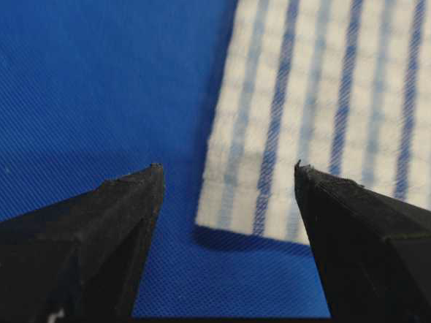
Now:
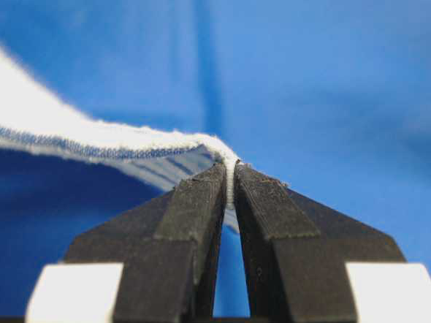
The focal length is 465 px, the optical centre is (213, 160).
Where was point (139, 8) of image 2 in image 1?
out of view
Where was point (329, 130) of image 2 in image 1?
out of view
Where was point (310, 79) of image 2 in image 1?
out of view
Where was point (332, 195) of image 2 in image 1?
out of view
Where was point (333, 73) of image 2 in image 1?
out of view
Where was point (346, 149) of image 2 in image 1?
out of view
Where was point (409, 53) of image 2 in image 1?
out of view
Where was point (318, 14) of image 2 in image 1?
out of view
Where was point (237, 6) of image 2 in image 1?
out of view
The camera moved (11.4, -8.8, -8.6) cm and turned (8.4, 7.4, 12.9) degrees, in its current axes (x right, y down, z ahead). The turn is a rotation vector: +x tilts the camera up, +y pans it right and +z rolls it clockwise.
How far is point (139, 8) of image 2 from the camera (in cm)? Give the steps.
Same point in image 1: out of view, so can't triangulate
Estimated depth ≈ 35.2 cm
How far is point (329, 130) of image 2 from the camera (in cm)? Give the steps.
Same point in image 1: out of view, so can't triangulate
Estimated depth ≈ 33.9 cm
